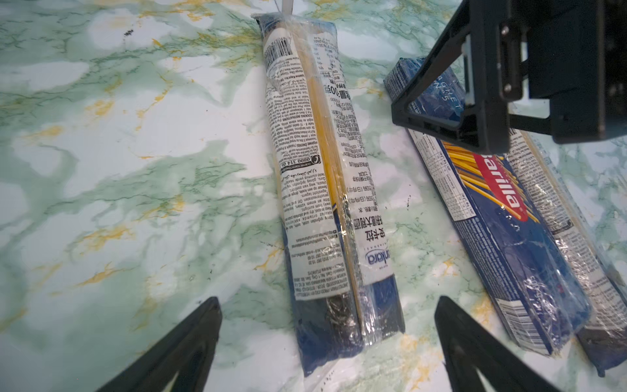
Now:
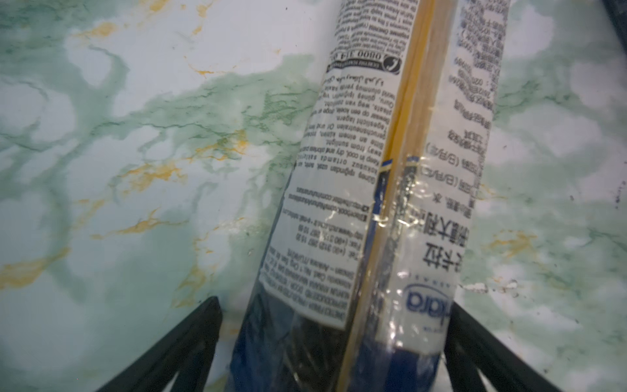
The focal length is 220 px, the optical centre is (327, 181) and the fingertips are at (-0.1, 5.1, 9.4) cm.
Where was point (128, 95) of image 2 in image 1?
[79, 179]
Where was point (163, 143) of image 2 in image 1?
[114, 211]
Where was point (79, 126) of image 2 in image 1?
[31, 208]
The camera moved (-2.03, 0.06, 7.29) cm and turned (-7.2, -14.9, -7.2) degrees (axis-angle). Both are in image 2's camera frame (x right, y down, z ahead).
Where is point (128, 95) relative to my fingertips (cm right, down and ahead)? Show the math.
In image 1: (79, 179)
Lens distortion: small
Without the rotation = (79, 179) rotated by (7.2, 14.9, 7.2) degrees = (182, 132)
Shift in x = 182 - 128 = 54 px
Pixels from centre = 182 - 327 = -145 px
Depth = (focal length · move right - pixels from centre · move ahead) / shift = (220 · (-2.03) - (-145) · 7.29) / 54 = (-446.6 - (-1057.05)) / 54 = 610.45 / 54 = 11.3 cm
Right of the camera ≈ -10.3 cm
Down from the camera ≈ -4.2 cm
From the fingertips = (right, down, depth) - fingertips = (-10.3, -4.2, 11.3) - (-0.1, 5.1, 9.4) = (-10.2, -9.3, 1.9) cm
Between the fingers? no
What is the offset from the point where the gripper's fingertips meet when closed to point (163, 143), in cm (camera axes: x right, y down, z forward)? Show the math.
In image 1: (114, 211)
Lens distortion: small
Without the rotation = (114, 211) rotated by (7.2, 14.9, 7.2) degrees = (204, 161)
Shift in x = 204 - 163 = 41 px
Pixels from centre = 204 - 327 = -123 px
Depth = (focal length · move right - pixels from centre · move ahead) / shift = (220 · (-2.03) - (-123) · 7.29) / 41 = (-446.6 - (-896.67)) / 41 = 450.07 / 41 = 11.0 cm
Right of the camera = (x - centre x) · depth / focal length = (163 - 327) · 11.0 / 220 = -8.2 cm
Down from the camera = (y - centre y) · depth / focal length = (143 - 181) · 11.0 / 220 = -1.9 cm
From the fingertips = (right, down, depth) - fingertips = (-8.2, -1.9, 11.0) - (-0.1, 5.1, 9.4) = (-8.1, -7.0, 1.6) cm
Between the fingers? no
